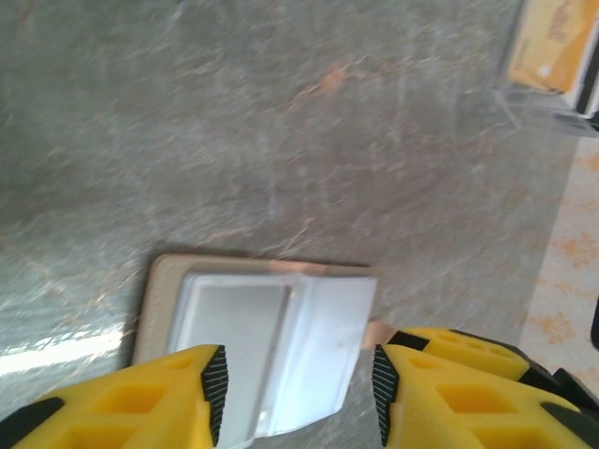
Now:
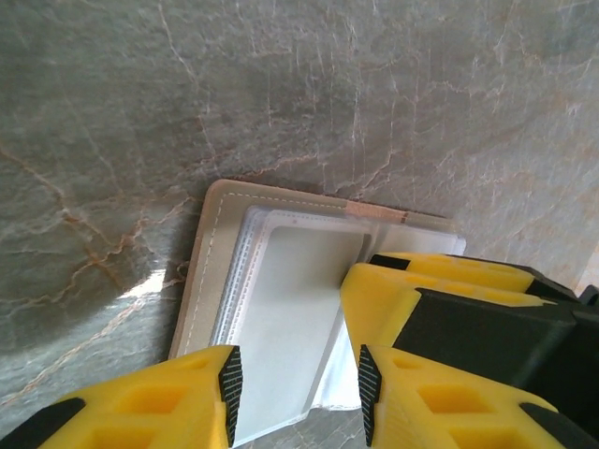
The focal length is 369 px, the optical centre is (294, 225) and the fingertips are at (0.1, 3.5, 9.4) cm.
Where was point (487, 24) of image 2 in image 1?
[378, 120]
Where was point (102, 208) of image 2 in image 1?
[75, 281]
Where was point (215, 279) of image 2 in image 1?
[161, 328]
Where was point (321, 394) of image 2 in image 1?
[265, 422]
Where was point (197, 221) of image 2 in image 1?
[148, 285]
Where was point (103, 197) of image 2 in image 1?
[76, 273]
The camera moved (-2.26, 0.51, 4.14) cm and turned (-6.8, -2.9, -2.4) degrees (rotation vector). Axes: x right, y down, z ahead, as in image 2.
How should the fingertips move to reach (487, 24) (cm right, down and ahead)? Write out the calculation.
Same point in image 1: (378, 120)
Lens distortion: small
Corrected for the turn = (378, 120) rotated by (6.8, 2.9, 2.4) degrees = (407, 73)
Shift in x = 407 − 487 = -80 px
Pixels from centre = 407 − 294 = 113 px
Depth = (focal length × move right − pixels from centre × move ahead) ÷ shift = (369 × (-2.26) − 113 × 4.14) ÷ (-80) = (-833.94 − 467.82) ÷ (-80) = -1301.76 ÷ (-80) = 16.3 cm
Right of the camera = (x − centre x) × depth ÷ focal length = (487 − 294) × 16.3 ÷ 369 = 8.5 cm
Down from the camera = (y − centre y) × depth ÷ focal length = (24 − 225) × 16.3 ÷ 369 = -8.9 cm
Offset = (right, down, depth) − fingertips = (8.5, -8.9, 16.3) − (0.1, 3.5, 9.4) = (8.4, -12.4, 6.9) cm
Is that point where the fingertips would close? no
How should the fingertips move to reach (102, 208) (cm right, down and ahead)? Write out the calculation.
Same point in image 1: (75, 281)
Lens distortion: small
Corrected for the turn = (75, 281) rotated by (6.8, 2.9, 2.4) degrees = (100, 227)
Shift in y = 227 − 208 = 19 px
Pixels from centre = 227 − 225 = 2 px
Depth = (focal length × move down − pixels from centre × move ahead) ÷ shift = (369 × 0.51 − 2 × 4.14) ÷ 19 = (188.19 − 8.28) ÷ 19 = 179.91 ÷ 19 = 9.5 cm
Right of the camera = (x − centre x) × depth ÷ focal length = (102 − 294) × 9.5 ÷ 369 = -4.9 cm
Down from the camera = (y − centre y) × depth ÷ focal length = (208 − 225) × 9.5 ÷ 369 = -0.4 cm
Offset = (right, down, depth) − fingertips = (-4.9, -0.4, 9.5) − (0.1, 3.5, 9.4) = (-5.0, -3.9, 0.1) cm
Is that point where the fingertips would close? no
